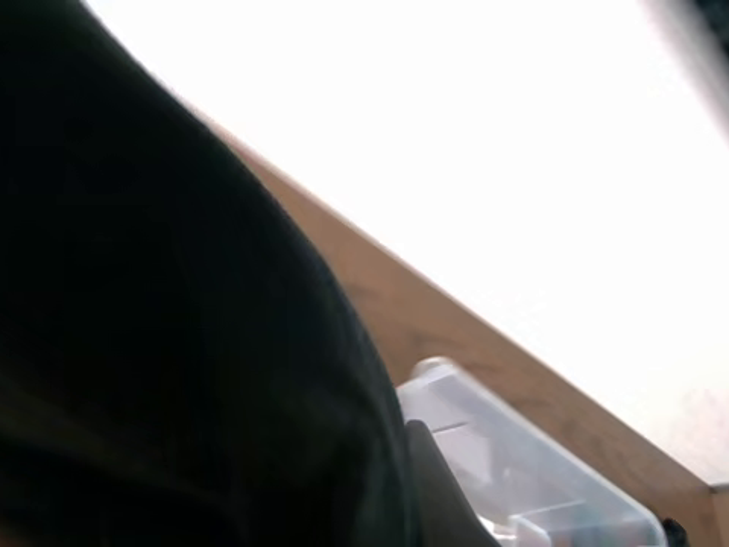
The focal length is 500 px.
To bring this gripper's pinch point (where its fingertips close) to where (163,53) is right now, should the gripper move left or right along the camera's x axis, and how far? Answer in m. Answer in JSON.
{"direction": "left", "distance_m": 0.191}

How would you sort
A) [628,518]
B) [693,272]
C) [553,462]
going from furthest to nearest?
[693,272] → [628,518] → [553,462]

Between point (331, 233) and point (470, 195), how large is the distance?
0.561 feet

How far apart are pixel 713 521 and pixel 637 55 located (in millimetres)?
1049

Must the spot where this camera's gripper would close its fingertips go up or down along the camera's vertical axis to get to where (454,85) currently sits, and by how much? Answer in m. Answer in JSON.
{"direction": "up", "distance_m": 0.208}

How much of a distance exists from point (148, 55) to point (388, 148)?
0.251m

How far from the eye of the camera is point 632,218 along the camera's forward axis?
549mm

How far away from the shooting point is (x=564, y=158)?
50.2 centimetres

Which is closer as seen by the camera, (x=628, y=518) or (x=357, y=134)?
(x=357, y=134)

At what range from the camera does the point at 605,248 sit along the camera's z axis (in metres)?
0.589

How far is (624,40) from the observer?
412 mm

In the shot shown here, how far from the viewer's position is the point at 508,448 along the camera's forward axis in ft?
1.563

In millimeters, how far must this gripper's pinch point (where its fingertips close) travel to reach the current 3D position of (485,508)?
543

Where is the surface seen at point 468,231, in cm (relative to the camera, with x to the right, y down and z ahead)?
(12.4, -5.0, 59.4)

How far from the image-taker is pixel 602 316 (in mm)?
688

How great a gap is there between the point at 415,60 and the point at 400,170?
12.4 cm

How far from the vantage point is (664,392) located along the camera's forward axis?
2.685 feet

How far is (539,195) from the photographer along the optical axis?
540 millimetres

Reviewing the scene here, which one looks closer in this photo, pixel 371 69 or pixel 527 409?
pixel 371 69

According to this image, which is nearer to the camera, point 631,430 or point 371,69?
point 371,69

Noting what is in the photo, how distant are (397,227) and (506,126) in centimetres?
17.8

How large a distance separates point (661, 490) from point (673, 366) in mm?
327

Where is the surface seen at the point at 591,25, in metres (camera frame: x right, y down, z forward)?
(0.187, -0.205, 0.405)

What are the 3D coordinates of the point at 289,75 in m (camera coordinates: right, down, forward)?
(-0.072, -0.189, 0.470)

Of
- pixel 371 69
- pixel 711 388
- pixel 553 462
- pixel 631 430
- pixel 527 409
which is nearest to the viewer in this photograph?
pixel 371 69

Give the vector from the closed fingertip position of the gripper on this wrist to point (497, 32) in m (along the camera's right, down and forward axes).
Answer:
(0.115, -0.239, 0.324)

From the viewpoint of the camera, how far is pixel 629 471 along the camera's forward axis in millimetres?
876
